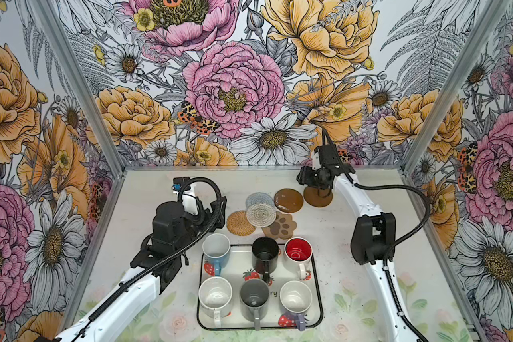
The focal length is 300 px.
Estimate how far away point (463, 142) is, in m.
0.969
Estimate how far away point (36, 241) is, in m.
0.802
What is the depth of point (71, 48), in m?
0.915
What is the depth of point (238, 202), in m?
1.129
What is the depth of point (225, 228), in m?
1.057
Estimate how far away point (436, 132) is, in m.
1.110
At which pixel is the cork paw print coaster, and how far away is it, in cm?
(283, 226), 106.0 cm
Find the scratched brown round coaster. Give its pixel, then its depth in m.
(288, 200), 1.146 m
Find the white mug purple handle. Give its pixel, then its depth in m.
(295, 297), 0.871 m
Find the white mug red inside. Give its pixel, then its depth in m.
(297, 251), 0.965 m
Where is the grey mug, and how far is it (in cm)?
(254, 294), 87.3 cm
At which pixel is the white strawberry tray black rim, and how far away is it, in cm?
(240, 297), 78.7 cm
